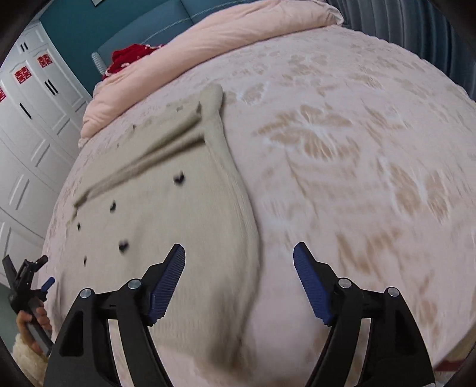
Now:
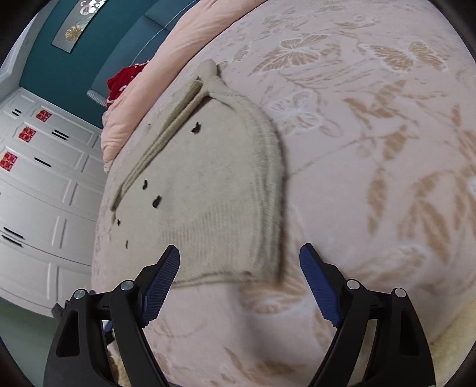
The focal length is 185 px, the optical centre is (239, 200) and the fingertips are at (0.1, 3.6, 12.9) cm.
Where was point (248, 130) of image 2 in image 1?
[232, 224]
